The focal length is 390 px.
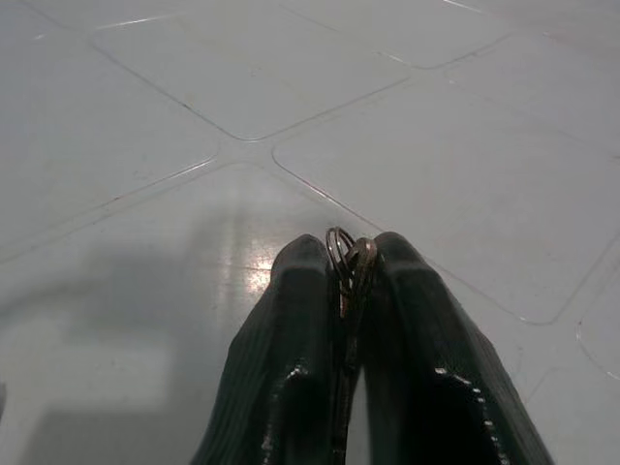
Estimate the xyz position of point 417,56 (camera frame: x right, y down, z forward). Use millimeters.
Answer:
(58, -91, 207)

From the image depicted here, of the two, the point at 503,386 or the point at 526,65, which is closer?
the point at 503,386

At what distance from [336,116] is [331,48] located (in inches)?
2.51

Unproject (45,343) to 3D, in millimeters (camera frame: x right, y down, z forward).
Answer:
(-58, 26, 87)

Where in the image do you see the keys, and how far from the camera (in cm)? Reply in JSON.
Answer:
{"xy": [363, 254], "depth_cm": 10.3}

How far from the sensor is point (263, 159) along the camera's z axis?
13.7cm

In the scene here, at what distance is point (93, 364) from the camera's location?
0.279 feet

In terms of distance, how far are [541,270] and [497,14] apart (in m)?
0.231

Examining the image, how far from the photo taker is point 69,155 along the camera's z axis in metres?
0.127

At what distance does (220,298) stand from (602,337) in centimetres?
10.0

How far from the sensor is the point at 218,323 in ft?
0.309

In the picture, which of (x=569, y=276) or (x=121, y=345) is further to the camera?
(x=569, y=276)

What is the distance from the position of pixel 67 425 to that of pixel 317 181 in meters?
0.092

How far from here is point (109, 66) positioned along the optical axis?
167 mm

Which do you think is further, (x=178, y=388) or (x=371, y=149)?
(x=371, y=149)

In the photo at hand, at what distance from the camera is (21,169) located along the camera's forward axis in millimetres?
121

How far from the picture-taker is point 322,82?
17.7 centimetres

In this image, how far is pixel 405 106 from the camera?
0.563ft
